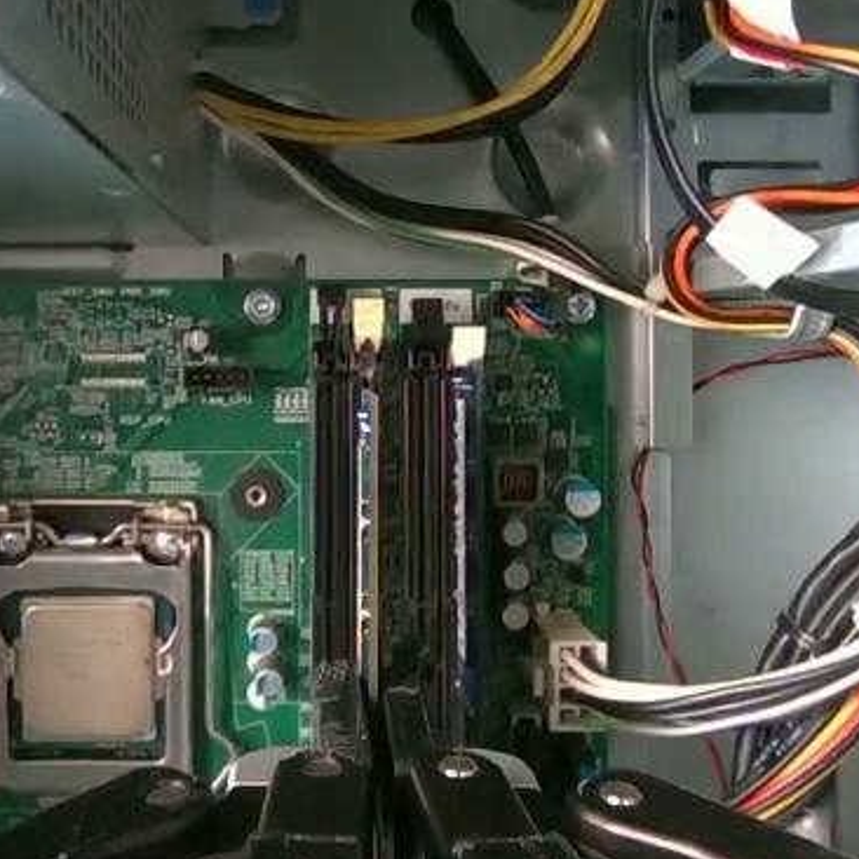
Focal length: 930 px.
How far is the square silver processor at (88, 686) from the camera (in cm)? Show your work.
Physical size ≈ 3.3 cm
Endpoints: (88, 597), (88, 745)
Size in pixels = 745 − 597 = 148 px
Depth = focal length × physical size / size in pixels = 930 × 3.3 / 148 = 20.7 cm
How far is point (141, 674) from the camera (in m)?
0.206
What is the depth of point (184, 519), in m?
0.210
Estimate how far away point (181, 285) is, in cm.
21.4
